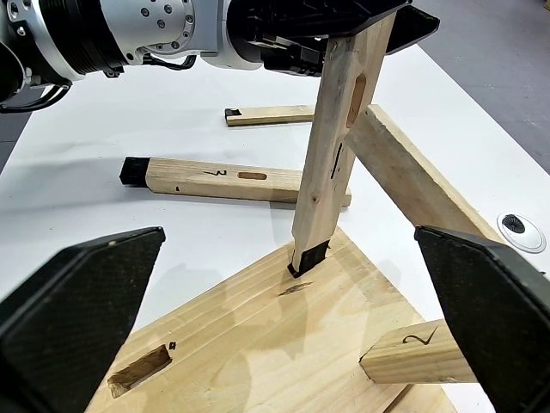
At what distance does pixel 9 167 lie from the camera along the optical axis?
0.943 ft

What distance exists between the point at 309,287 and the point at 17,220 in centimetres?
28.9

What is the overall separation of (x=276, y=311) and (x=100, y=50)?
248 mm

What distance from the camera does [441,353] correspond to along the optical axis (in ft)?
0.442

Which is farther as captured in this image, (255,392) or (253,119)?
(253,119)

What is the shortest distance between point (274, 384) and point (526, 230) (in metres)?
0.351

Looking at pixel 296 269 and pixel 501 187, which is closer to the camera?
pixel 296 269

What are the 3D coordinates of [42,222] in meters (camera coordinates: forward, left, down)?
(0.254, 0.235, 0.003)

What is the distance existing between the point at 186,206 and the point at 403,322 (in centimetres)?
23.5

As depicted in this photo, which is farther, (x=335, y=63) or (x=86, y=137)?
(x=86, y=137)

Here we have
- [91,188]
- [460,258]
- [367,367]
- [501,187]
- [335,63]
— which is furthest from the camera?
[501,187]

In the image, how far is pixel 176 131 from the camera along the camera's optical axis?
0.352 m

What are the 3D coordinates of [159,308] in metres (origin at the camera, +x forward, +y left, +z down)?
(0.220, 0.105, 0.075)

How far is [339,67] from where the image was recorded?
0.146 metres

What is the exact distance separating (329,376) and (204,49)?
271 mm

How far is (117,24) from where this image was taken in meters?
0.194

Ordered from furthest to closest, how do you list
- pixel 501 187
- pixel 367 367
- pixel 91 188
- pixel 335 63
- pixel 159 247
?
pixel 501 187 > pixel 91 188 > pixel 367 367 > pixel 335 63 > pixel 159 247

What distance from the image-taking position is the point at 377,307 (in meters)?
0.216

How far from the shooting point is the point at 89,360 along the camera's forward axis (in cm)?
6.2

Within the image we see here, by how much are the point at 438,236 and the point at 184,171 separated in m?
0.260

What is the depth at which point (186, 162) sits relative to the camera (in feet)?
0.959

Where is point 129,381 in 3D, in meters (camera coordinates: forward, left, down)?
(0.181, 0.107, 0.112)

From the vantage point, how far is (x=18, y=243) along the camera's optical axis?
23.9 centimetres
